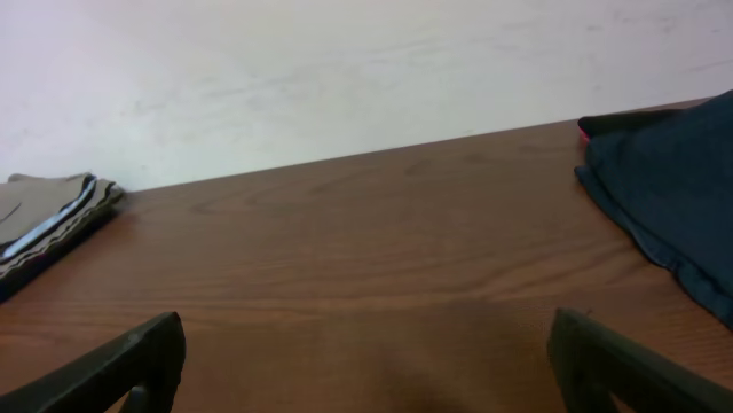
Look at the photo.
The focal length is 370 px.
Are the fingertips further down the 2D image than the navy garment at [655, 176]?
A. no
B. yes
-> B. yes
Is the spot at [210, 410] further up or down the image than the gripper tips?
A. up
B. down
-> B. down
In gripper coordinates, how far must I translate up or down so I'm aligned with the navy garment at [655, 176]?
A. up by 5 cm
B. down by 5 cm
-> B. down by 5 cm
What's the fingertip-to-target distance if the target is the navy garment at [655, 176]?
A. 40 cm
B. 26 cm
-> A. 40 cm
